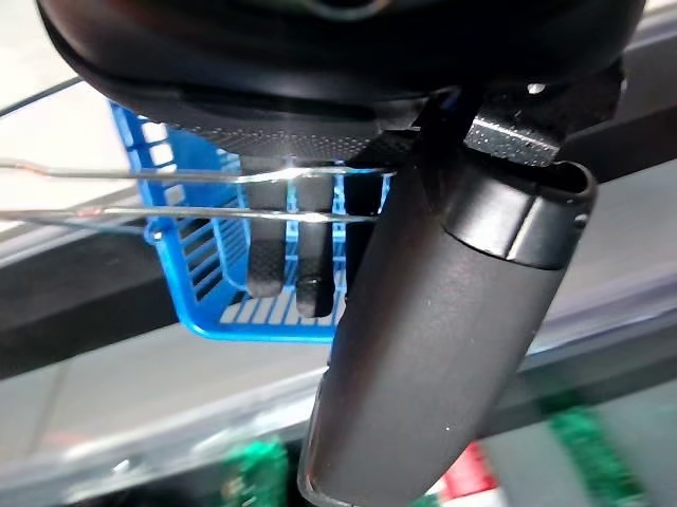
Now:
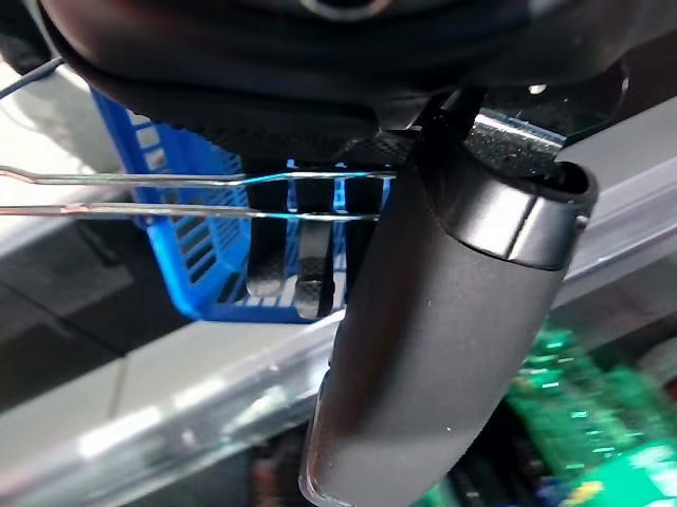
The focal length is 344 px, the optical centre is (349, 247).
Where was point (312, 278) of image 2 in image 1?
moved
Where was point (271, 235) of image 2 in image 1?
moved
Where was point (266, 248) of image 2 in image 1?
moved
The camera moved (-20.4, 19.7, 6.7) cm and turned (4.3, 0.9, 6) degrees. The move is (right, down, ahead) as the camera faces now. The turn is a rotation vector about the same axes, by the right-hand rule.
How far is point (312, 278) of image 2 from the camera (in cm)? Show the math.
Same point in image 1: it moved, so can't triangulate
Depth by eye ≈ 14.1 cm
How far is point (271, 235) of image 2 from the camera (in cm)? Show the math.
Same point in image 1: it moved, so can't triangulate
Depth by eye ≈ 13.4 cm
